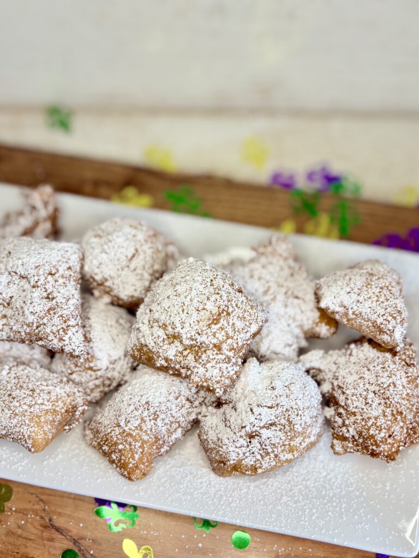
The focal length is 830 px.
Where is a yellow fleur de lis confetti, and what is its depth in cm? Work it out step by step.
Position in the image: (132, 198)
Edge pixels: (112, 194), (154, 201)
Span in the image = sqrt((154 - 112)**2 + (201 - 194)**2) = 43 px
True span ~ 2.2 cm
Depth = focal length * true span / span in the image = 830 * 2.2 / 43 = 42.5 cm
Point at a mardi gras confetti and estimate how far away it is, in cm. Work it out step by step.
Position in the image: (185, 201)
Edge pixels: (166, 190), (210, 215)
Span in the image = sqrt((210 - 166)**2 + (215 - 190)**2) = 51 px
True span ~ 2.6 cm
Depth = focal length * true span / span in the image = 830 * 2.6 / 51 = 42.3 cm
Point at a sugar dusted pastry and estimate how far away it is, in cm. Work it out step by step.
Position in the image: (196, 326)
Edge pixels: (132, 330), (265, 320)
Span in the image = sqrt((265 - 132)**2 + (330 - 320)**2) = 133 px
True span ~ 5.4 cm
Depth = focal length * true span / span in the image = 830 * 5.4 / 133 = 33.7 cm
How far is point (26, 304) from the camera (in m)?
0.343
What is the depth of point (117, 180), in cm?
43.5
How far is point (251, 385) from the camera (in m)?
0.344
